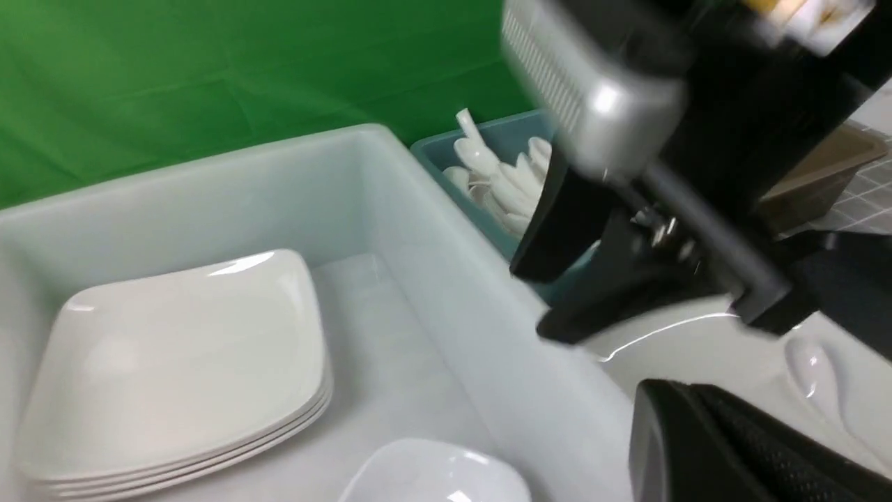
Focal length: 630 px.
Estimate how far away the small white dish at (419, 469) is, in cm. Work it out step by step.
Real size ≈ 10.8 cm
Edge pixels: (359, 470), (514, 470)
Size in the image = 514 − 359 = 155 px
Distance from the camera = focal length × real size / size in the image = 630 × 10.8 / 155 = 43.9 cm
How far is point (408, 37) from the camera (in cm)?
71.6
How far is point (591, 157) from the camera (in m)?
0.16
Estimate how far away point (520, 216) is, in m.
0.67
